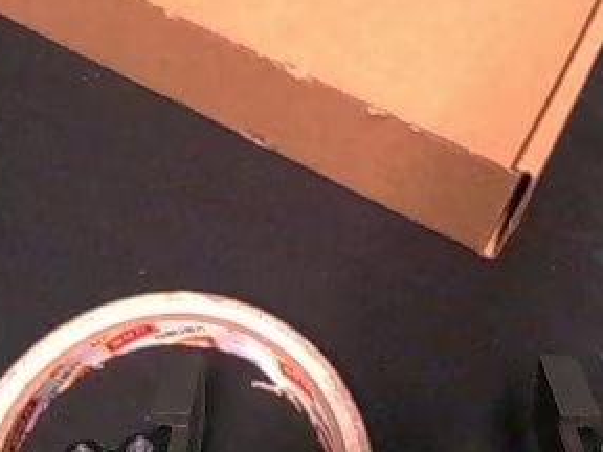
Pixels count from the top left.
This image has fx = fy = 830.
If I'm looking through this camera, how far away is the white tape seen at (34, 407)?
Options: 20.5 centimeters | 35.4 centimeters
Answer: 20.5 centimeters
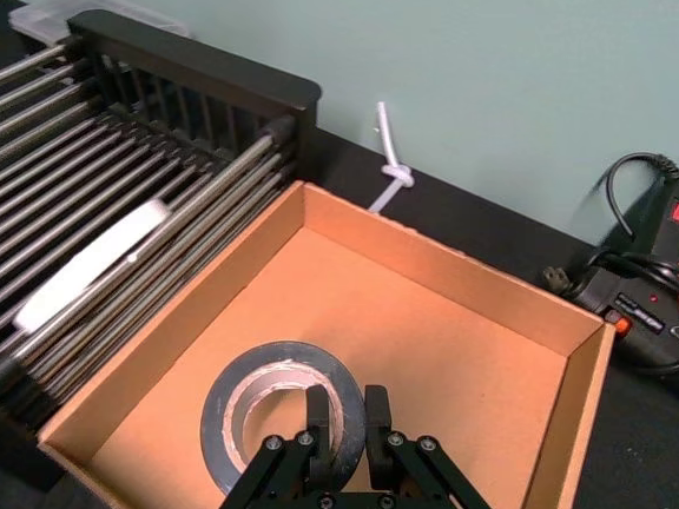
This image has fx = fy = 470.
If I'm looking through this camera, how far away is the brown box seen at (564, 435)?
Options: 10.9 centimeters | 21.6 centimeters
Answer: 21.6 centimeters
